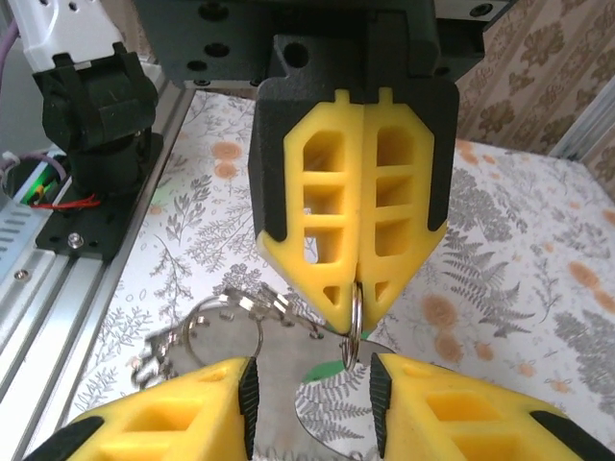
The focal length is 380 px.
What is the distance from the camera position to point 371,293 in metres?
0.11

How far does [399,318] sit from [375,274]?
29.8 cm

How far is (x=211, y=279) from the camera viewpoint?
36.6 cm

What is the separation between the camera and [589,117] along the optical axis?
27.63 inches

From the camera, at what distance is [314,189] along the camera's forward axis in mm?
96

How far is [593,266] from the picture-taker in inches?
19.73

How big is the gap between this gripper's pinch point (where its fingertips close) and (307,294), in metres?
0.02

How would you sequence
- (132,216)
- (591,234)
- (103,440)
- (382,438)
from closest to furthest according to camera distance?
(103,440) → (382,438) → (132,216) → (591,234)

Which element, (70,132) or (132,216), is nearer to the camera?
(70,132)

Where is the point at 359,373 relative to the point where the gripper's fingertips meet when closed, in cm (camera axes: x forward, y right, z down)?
(24.1, 4.3, 9.2)

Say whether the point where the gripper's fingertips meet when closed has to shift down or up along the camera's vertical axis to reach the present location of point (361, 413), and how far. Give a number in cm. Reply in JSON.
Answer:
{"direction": "down", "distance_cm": 11.7}

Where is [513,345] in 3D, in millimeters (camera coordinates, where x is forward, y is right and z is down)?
(388, 212, 120)

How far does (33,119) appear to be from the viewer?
46.2 centimetres

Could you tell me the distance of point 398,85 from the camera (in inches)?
3.65

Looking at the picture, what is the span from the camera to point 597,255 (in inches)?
20.38

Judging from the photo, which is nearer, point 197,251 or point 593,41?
point 197,251

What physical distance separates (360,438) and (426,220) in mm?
257

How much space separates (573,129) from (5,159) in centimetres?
91.4

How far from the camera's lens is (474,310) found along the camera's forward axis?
408 millimetres

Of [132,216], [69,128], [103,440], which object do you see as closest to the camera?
[103,440]

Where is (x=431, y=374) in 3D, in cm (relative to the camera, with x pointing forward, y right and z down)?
(7.7, 2.5, 3.0)

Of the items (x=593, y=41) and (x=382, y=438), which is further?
(x=593, y=41)

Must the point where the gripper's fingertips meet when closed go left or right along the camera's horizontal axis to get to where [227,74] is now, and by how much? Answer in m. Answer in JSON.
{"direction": "left", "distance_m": 0.026}

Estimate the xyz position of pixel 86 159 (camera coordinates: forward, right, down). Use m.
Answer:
(0.352, -0.212, -0.067)

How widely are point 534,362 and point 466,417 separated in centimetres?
37.9

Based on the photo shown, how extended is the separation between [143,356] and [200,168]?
24.4 cm
